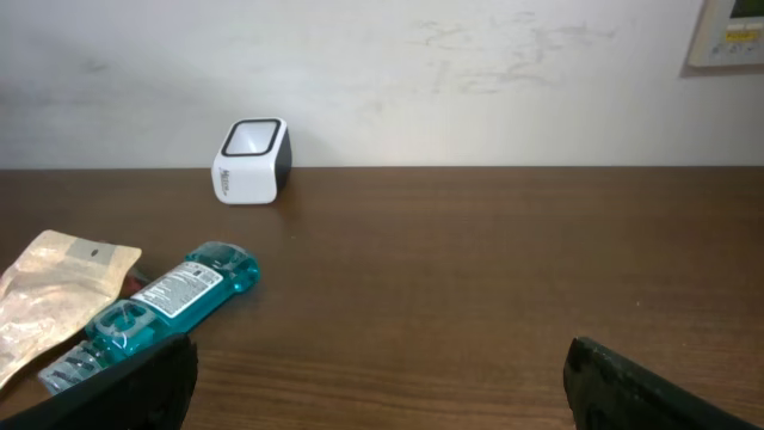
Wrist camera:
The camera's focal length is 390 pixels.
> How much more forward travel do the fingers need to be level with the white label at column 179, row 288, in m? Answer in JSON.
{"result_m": 0.204}
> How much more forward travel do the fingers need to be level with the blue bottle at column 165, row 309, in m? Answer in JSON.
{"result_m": 0.179}
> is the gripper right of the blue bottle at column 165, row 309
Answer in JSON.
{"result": true}
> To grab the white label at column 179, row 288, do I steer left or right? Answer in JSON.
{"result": "left"}
